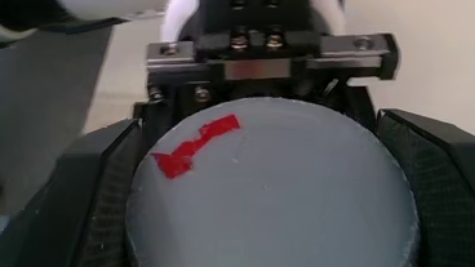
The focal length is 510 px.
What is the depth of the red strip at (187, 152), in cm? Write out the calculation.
Physical span ≈ 1.7 cm
Opposite edges: (159, 168), (239, 124)
Span in pixels = √((239 − 159)² + (168 − 124)²) = 91 px
Depth = focal length × physical span / span in pixels = 510 × 1.7 / 91 = 9.5 cm
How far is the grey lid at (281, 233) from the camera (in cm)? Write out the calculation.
Physical span ≈ 4.4 cm
Opposite edges: (128, 233), (417, 233)
Span in pixels = 417 − 128 = 289 px
Depth = focal length × physical span / span in pixels = 510 × 4.4 / 289 = 7.8 cm
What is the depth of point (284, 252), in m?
0.075
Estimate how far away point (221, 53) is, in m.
0.147
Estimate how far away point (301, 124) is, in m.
0.095
